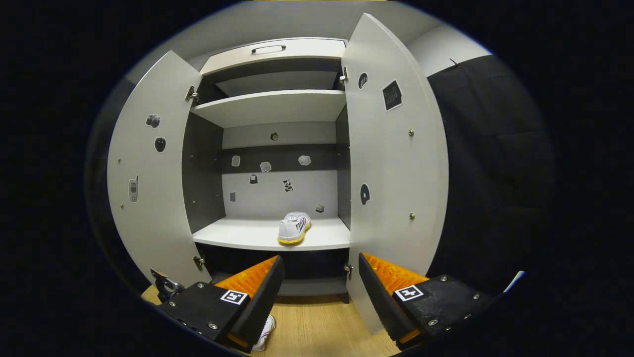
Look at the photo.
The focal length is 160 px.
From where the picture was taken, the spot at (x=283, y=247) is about 0.383 m away.
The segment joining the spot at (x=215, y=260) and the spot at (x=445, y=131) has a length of 0.783 m.
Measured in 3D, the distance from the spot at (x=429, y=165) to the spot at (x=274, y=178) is 0.610 m.
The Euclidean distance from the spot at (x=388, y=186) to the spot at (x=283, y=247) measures 0.321 m.
